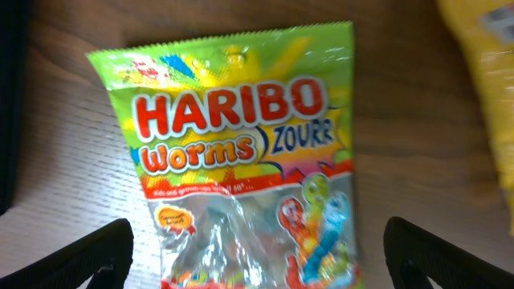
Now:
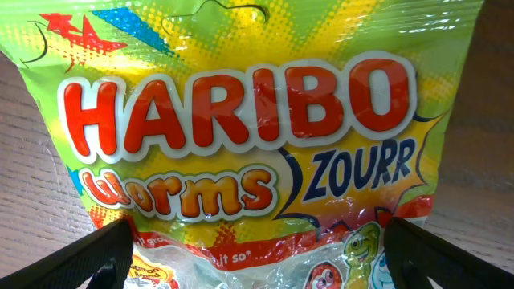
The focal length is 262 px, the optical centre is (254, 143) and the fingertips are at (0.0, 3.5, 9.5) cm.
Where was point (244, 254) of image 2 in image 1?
[240, 184]
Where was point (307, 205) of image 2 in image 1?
[274, 156]
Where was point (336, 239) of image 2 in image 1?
[295, 181]
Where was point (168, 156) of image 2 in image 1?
[197, 132]
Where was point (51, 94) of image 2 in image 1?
[128, 103]
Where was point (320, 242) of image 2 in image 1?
[285, 180]
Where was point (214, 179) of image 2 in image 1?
[222, 143]
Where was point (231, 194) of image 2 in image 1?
[231, 150]
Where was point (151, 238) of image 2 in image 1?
[181, 189]
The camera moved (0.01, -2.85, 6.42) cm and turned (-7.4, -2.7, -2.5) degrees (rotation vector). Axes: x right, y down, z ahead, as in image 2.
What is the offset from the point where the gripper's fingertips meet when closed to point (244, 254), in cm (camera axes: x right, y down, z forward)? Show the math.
Same point in image 1: (240, 184)
Lens distortion: small
Corrected for the turn = (240, 184) rotated by (7.4, 2.7, 2.5) degrees = (251, 149)
Disparity in y = 149 - 254 = -105 px
Pixels from centre = 149 - 143 = 6 px
Depth = (focal length × move down - pixels from centre × move ahead) / disparity = (262 × (-2.85) - 6 × 6.42) / (-105) = (-746.7 - 38.52) / (-105) = -785.22 / (-105) = 7.5 cm
Right of the camera = (x - centre x) × depth / focal length = (244 - 254) × 7.5 / 262 = -0.3 cm
Down from the camera = (y - centre y) × depth / focal length = (254 - 143) × 7.5 / 262 = 3.2 cm
Offset = (right, down, depth) - fingertips = (-0.3, 3.2, 7.5) - (0.0, 3.5, 9.5) = (-0.3, -0.3, -2.0) cm
Between the fingers? maybe
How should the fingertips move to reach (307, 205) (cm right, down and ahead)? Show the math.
Same point in image 1: (274, 156)
Lens distortion: small
Corrected for the turn = (274, 156) rotated by (7.4, 2.7, 2.5) degrees = (287, 123)
Disparity in y = 123 - 205 = -82 px
Pixels from centre = 123 - 143 = -20 px
Depth = (focal length × move down - pixels from centre × move ahead) / disparity = (262 × (-2.85) - (-20) × 6.42) / (-82) = (-746.7 - (-128.4)) / (-82) = -618.3 / (-82) = 7.5 cm
Right of the camera = (x - centre x) × depth / focal length = (307 - 254) × 7.5 / 262 = 1.5 cm
Down from the camera = (y - centre y) × depth / focal length = (205 - 143) × 7.5 / 262 = 1.8 cm
Offset = (right, down, depth) - fingertips = (1.5, 1.8, 7.5) - (0.0, 3.5, 9.5) = (1.5, -1.7, -2.0) cm
Between the fingers? no
